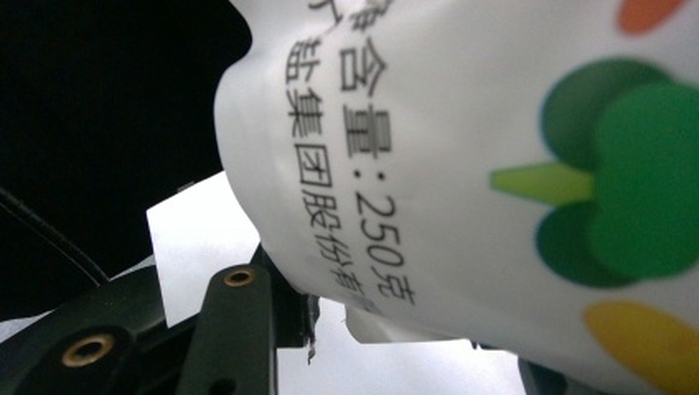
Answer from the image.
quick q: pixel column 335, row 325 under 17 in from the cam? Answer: yep
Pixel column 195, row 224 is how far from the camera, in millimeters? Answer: 321
